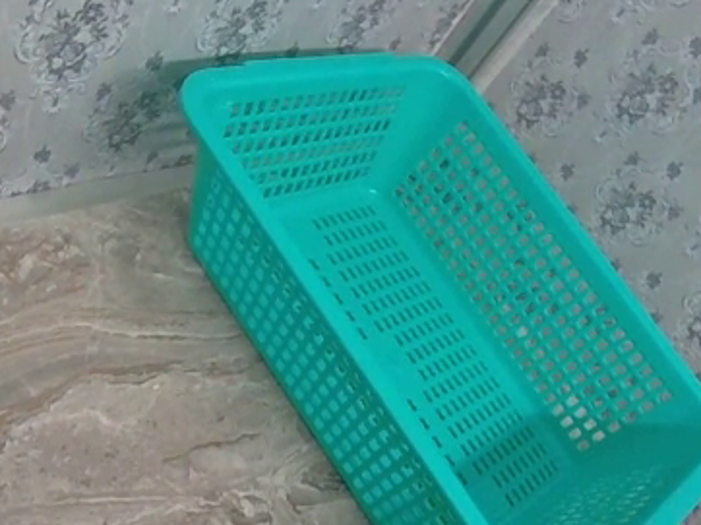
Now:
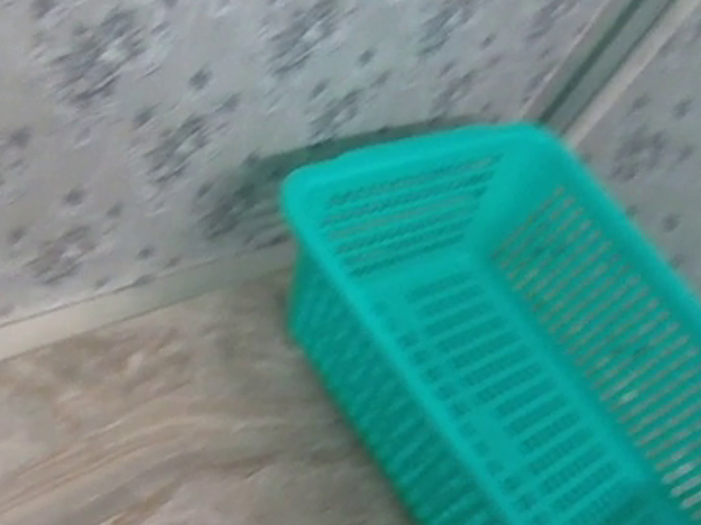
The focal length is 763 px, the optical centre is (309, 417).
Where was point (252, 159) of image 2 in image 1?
[155, 63]
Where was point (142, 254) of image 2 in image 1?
[38, 156]
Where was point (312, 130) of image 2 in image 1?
[218, 40]
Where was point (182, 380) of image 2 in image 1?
[77, 285]
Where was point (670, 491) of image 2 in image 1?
[560, 422]
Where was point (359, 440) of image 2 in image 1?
[258, 355]
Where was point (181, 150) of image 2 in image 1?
[78, 39]
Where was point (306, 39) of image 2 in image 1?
out of view
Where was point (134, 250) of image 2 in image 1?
[30, 150]
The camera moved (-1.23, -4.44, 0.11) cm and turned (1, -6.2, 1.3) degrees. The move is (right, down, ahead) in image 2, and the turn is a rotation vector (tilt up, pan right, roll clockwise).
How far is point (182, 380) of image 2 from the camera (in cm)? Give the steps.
Same point in image 1: (77, 285)
Lens distortion: small
Corrected for the turn = (77, 285) rotated by (-1, 6.2, -1.3) degrees = (162, 306)
Disparity in y = 306 - 380 = -74 px
Pixels from centre = 306 - 417 = -111 px
Depth = (focal length * move down - pixels from centre * move ahead) / disparity = (763 * (-4.44) - (-111) * 0.11) / (-74) = (-3387.72 - (-12.21)) / (-74) = -3375.51 / (-74) = 45.6 cm
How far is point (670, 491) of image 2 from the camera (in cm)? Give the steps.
Same point in image 1: (560, 422)
Lens distortion: small
Corrected for the turn = (560, 422) rotated by (-1, 6.2, -1.3) degrees = (656, 429)
Disparity in y = 429 - 491 = -62 px
Pixels from centre = 429 - 417 = 12 px
Depth = (focal length * move down - pixels from centre * move ahead) / disparity = (763 * (-4.44) - 12 * 0.11) / (-62) = (-3387.72 - 1.32) / (-62) = -3389.04 / (-62) = 54.7 cm
